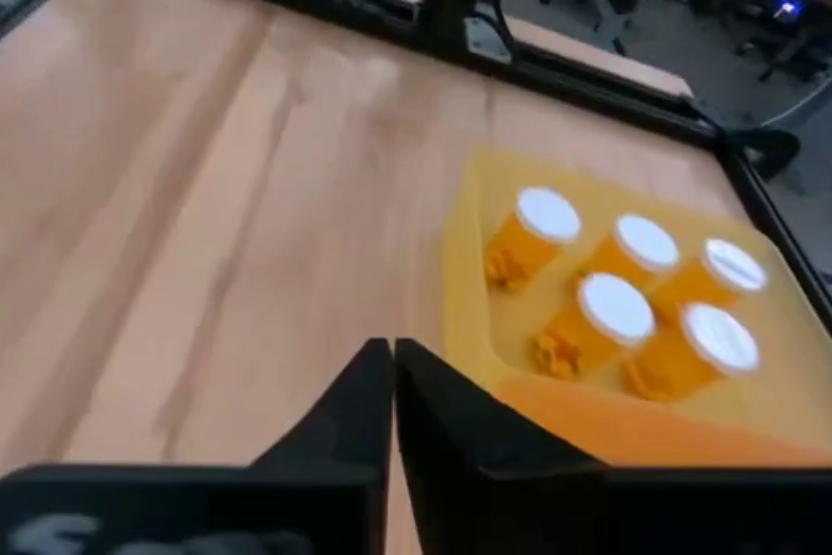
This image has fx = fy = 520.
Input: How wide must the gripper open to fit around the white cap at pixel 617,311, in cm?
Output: It measures about 4.6 cm.
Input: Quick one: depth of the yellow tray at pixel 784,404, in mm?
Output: Looks like 353 mm.
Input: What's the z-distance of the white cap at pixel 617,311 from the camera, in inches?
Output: Roughly 11.8 in.
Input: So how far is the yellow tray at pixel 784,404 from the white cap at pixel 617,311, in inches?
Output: That's roughly 6.6 in.
